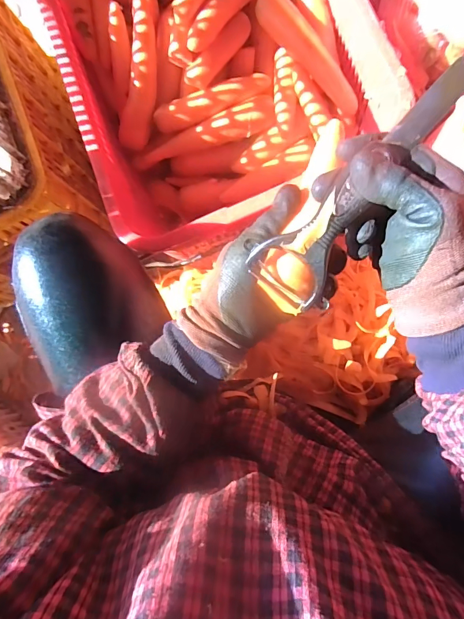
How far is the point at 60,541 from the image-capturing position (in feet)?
0.725

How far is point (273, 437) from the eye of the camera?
0.373 metres

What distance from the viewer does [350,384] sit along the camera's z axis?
1.890 ft

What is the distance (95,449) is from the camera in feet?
0.982

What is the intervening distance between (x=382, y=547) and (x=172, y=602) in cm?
13.7

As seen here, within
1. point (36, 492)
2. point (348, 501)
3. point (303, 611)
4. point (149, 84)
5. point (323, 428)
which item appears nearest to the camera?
point (303, 611)

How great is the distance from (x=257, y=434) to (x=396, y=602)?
0.196m

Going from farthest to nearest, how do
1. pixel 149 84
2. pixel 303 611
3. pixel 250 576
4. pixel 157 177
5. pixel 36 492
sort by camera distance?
pixel 157 177
pixel 149 84
pixel 36 492
pixel 250 576
pixel 303 611

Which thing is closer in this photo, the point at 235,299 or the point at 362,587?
the point at 362,587

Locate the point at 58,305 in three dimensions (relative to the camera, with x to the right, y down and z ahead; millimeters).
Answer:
(-181, -3, 403)

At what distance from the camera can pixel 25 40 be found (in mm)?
806

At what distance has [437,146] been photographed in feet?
1.684

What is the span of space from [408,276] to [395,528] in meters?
0.245

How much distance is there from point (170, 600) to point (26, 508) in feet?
0.428

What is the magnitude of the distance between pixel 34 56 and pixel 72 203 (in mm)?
360

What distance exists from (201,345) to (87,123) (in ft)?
1.458

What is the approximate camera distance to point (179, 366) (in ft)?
1.048

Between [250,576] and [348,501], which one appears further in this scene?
[348,501]

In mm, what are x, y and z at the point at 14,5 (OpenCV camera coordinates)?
(-524, -726, 982)

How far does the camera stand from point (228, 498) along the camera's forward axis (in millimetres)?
235

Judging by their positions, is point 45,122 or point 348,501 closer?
point 348,501

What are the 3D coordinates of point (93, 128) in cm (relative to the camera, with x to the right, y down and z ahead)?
(-20.5, -26.6, 59.2)

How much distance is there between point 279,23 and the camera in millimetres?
596
